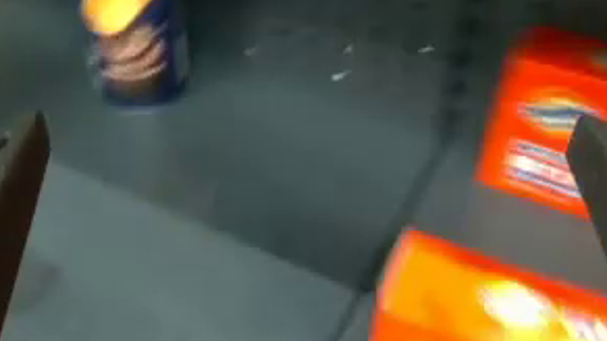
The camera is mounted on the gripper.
estimated depth of point <310, 88> - 486 mm
lens-to-point <553, 90> distance - 384 mm
lens-to-point <483, 57> distance - 448 mm
point <472, 223> distance from lens - 413 mm
depth of point <339, 50> - 492 mm
point <572, 240> z distance from camera - 404 mm
